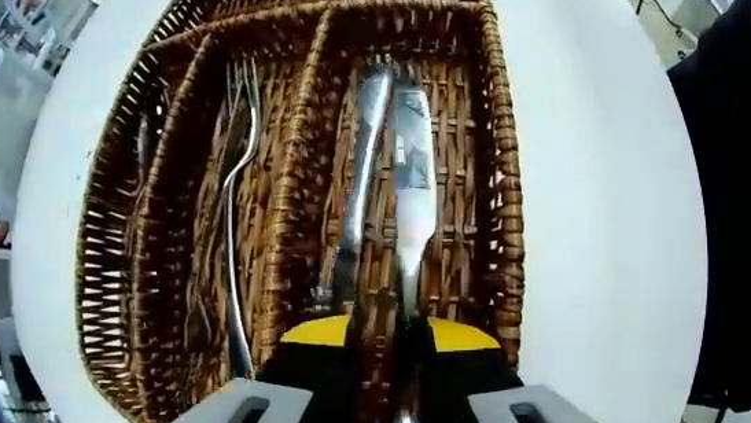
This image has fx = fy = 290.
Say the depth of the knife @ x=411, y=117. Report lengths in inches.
roughly 6.0in
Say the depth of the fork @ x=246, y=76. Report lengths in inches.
roughly 6.5in
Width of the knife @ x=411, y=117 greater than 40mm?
no
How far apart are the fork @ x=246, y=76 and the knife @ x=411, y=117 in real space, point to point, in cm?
roughly 11.2cm
